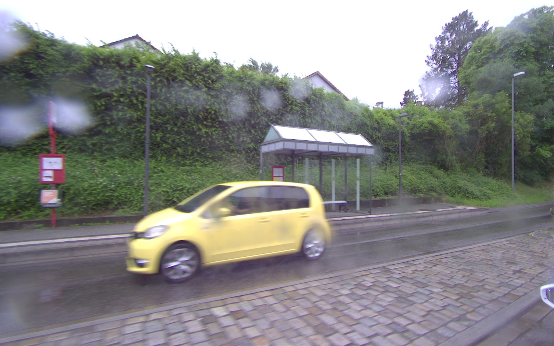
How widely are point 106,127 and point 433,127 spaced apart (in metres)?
17.8

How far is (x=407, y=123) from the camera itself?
18408 millimetres

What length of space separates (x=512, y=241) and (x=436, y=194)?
11.0m

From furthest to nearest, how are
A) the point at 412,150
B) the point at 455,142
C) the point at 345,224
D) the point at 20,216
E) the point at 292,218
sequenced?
1. the point at 455,142
2. the point at 412,150
3. the point at 20,216
4. the point at 345,224
5. the point at 292,218

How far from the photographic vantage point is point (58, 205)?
814cm

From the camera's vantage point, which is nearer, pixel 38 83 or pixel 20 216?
pixel 20 216

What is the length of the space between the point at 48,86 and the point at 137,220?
210 inches

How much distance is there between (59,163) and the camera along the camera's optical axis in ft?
24.9

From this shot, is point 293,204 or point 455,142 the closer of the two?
point 293,204

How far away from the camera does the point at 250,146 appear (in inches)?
493

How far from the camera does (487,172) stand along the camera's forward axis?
72.9 ft

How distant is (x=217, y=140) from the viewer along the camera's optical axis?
39.2 feet

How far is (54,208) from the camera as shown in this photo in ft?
26.6

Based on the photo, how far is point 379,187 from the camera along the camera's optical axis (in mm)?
14758

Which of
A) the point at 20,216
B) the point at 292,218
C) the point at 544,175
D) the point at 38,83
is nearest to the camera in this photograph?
the point at 292,218

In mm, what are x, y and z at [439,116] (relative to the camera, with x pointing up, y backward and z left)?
(3552, -17890, -10075)

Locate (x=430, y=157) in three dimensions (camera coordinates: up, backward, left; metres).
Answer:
(1.17, -19.91, -10.63)

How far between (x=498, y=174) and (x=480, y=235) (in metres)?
20.6

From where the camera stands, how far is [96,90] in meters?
10.00

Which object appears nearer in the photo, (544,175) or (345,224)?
(345,224)

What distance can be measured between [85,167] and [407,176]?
1507 cm

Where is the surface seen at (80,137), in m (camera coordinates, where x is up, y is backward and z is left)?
(1.26, -9.95, 6.97)

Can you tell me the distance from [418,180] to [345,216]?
494 inches
